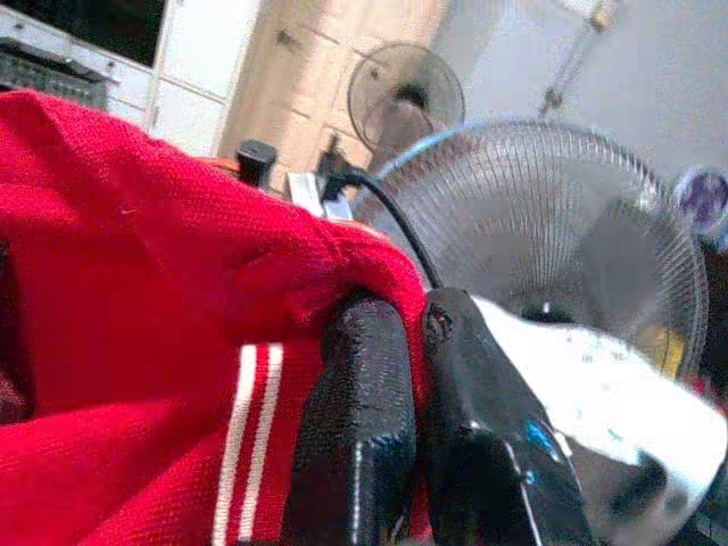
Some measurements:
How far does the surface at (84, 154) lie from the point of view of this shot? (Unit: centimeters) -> 9.5 cm from the camera.
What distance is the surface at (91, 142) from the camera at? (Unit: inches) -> Approximately 3.7 in.
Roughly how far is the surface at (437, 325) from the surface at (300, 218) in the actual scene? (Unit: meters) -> Roughly 0.031 m.
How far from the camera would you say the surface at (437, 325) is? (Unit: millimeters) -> That's 72 mm.
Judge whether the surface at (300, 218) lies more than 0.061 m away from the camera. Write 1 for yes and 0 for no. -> 1
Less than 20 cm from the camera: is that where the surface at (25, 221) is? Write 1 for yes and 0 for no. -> 1
